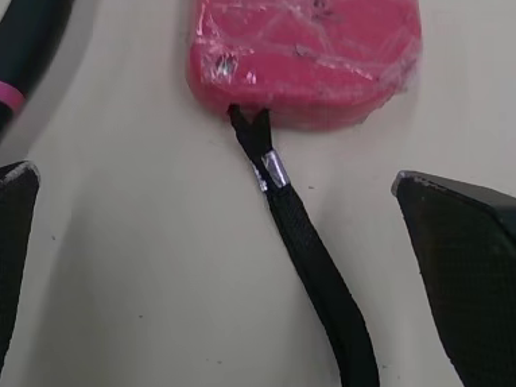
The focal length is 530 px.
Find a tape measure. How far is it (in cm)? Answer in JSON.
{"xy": [309, 22], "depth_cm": 12.7}
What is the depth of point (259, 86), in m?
0.119
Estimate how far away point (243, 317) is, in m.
0.113
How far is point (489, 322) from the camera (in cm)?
7.2
